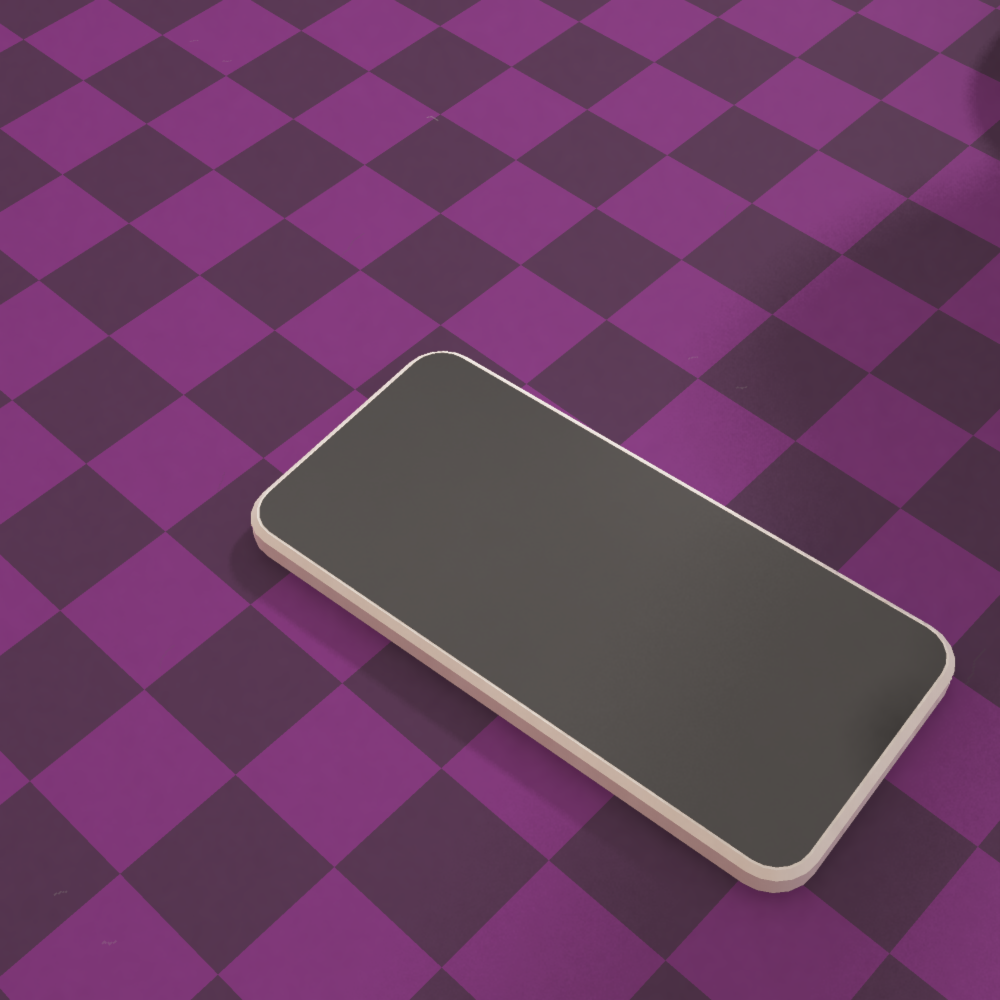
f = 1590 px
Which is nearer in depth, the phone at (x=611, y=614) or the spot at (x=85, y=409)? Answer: phone at (x=611, y=614)
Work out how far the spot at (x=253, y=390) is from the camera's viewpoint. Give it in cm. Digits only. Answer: 37.8
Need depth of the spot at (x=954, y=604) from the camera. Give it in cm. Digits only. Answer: 33.6
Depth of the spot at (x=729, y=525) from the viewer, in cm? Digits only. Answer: 34.0
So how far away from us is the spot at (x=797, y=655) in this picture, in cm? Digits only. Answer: 31.9
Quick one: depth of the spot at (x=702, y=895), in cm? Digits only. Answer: 29.7
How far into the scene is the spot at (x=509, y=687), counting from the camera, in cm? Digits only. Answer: 31.6
